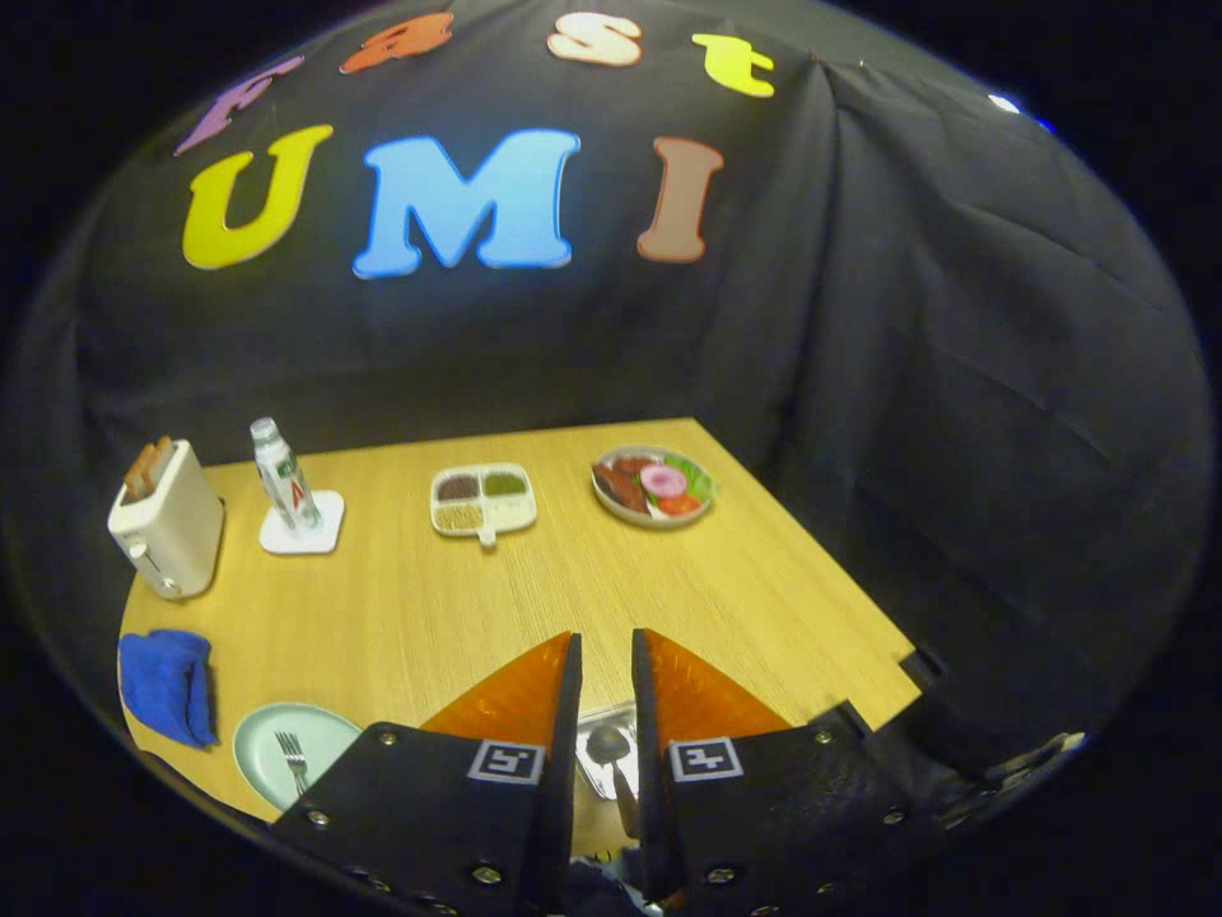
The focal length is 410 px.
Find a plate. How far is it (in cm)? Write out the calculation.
Position in the image: (700, 485)
Endpoints: (590, 476), (715, 497)
Size in the image = √((715 − 590)² + (497 − 476)²) = 127 px
Real size ≈ 20.7 cm
Distance = focal length × real size ÷ size in the image = 410 × 20.7 ÷ 127 = 66.8 cm
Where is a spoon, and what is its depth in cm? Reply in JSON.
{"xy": [605, 743], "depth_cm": 29.6}
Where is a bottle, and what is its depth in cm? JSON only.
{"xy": [276, 460], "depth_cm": 38.6}
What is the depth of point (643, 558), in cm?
55.7
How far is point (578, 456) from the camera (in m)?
0.753
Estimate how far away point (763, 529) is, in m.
0.646
